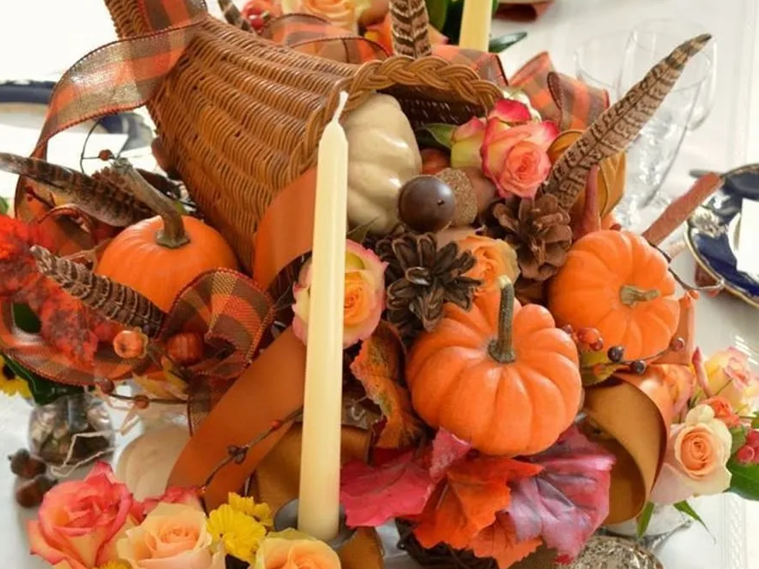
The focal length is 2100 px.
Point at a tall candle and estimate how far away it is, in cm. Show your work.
Pixel: (325, 342)
Opposite edges: (321, 537), (344, 92)
Size in pixels = sqrt((344 - 321)**2 + (537 - 92)**2) = 446 px
Real size ~ 20.6 cm
Depth = focal length * real size / size in pixels = 2100 * 20.6 / 446 = 97.0 cm
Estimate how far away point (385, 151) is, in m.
1.076
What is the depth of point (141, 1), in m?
1.220
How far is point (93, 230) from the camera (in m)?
1.203
